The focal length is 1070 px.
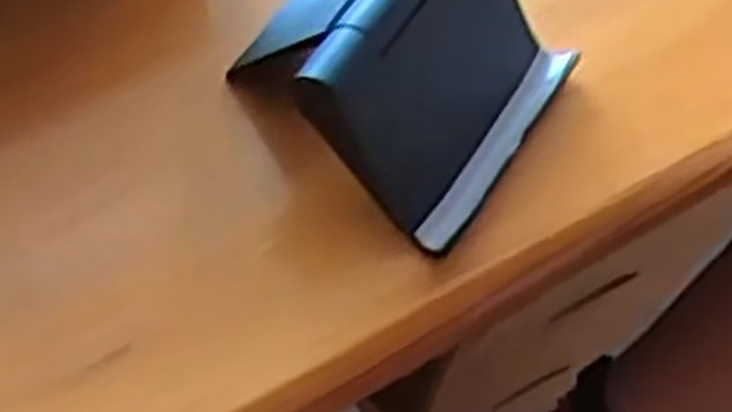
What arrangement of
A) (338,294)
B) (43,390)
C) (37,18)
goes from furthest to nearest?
(37,18) → (338,294) → (43,390)

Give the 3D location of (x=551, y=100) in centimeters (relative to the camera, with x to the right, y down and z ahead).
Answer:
(6.3, -3.7, 38.9)

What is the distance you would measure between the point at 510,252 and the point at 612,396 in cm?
20.1

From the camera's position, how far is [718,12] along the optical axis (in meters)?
0.441

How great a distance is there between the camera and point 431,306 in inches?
13.62

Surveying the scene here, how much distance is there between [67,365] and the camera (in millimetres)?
312

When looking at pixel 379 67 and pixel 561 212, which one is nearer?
pixel 379 67

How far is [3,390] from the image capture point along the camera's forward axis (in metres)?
0.305

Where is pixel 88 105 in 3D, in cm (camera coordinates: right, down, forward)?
(-9.8, -3.6, 37.1)

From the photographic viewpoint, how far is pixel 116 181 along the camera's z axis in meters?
0.354

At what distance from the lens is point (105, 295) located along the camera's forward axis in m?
0.327

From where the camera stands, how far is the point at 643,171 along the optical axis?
380 mm

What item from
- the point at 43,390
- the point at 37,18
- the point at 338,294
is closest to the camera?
the point at 43,390

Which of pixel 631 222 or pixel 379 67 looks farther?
pixel 631 222

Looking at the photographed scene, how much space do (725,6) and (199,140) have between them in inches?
8.48

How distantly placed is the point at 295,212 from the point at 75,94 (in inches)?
3.66

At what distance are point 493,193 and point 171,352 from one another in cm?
11.8

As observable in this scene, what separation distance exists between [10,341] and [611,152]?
21.0cm

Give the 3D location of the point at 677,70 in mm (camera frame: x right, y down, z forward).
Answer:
(112, -49, 418)

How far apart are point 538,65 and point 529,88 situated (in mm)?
13

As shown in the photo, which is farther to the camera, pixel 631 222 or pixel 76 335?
pixel 631 222

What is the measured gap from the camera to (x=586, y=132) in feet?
1.266

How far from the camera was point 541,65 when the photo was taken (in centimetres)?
39.9
